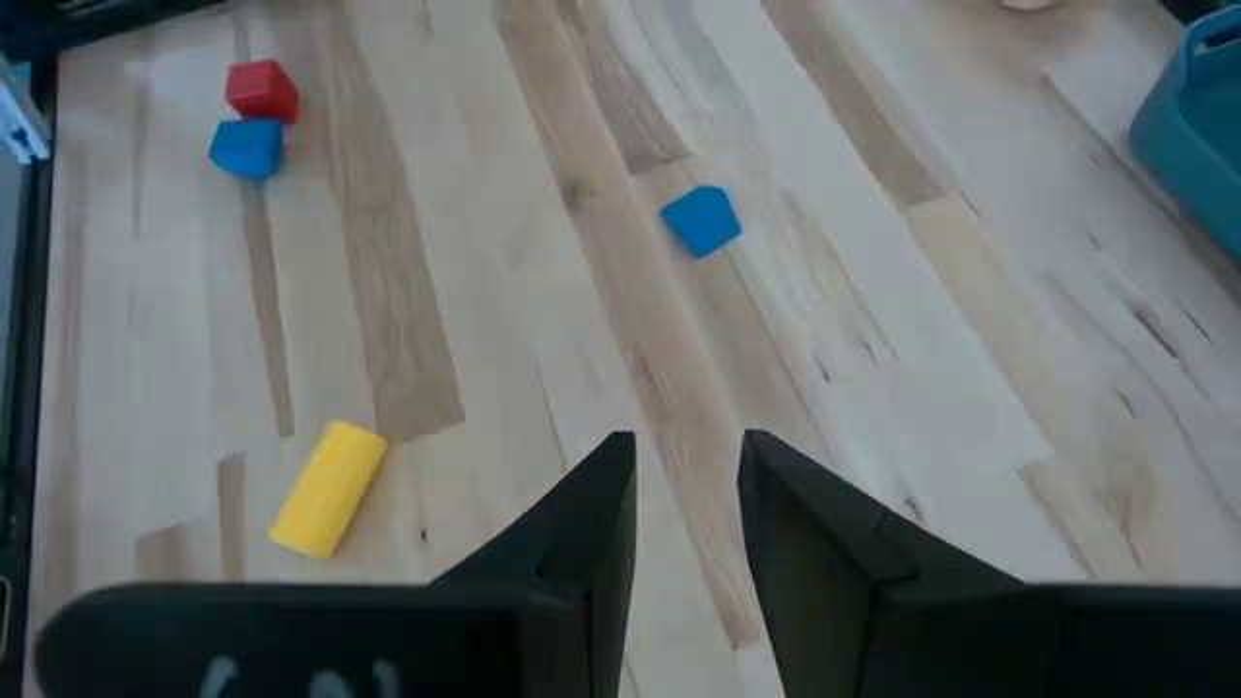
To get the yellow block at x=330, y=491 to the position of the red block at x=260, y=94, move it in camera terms 9.9 centimeters left, 23.4 centimeters up and 11.0 centimeters forward.
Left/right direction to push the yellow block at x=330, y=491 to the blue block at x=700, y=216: right.
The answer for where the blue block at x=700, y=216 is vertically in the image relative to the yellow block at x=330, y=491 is up.
